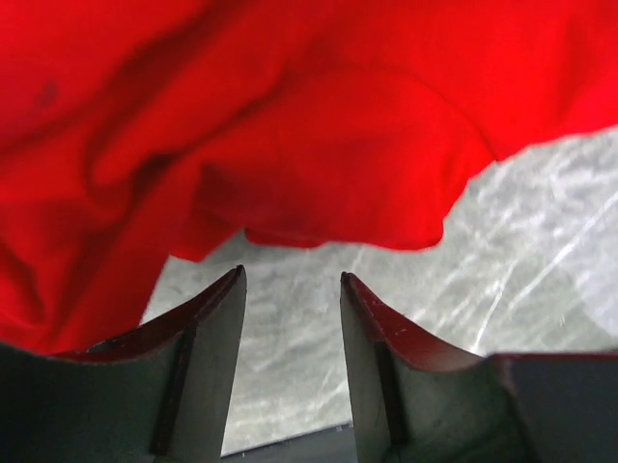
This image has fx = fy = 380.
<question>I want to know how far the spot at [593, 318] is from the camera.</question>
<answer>around 13.2 inches</answer>
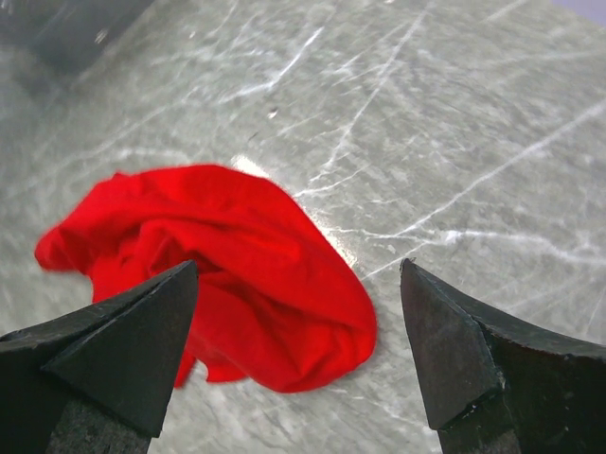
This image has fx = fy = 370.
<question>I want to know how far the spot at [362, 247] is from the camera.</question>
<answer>around 14.1 inches</answer>
